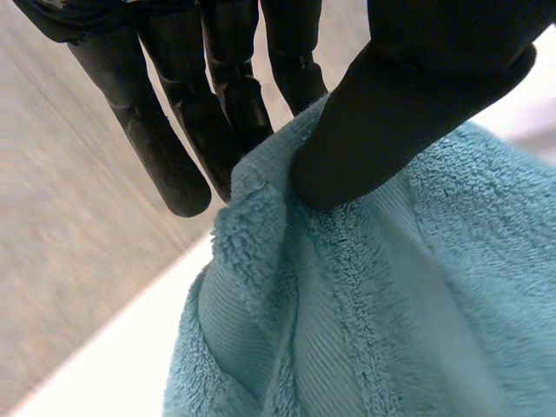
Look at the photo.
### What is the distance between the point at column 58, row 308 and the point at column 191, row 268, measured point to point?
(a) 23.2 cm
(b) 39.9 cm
(a)

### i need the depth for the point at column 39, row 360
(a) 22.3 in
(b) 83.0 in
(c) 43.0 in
(a)

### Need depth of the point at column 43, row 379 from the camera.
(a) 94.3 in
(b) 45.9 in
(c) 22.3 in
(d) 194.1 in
(c)

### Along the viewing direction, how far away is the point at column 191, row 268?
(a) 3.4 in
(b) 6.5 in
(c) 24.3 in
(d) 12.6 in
(c)

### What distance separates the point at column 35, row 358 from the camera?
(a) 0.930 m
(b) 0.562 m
(b)

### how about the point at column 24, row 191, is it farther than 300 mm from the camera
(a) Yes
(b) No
(a)

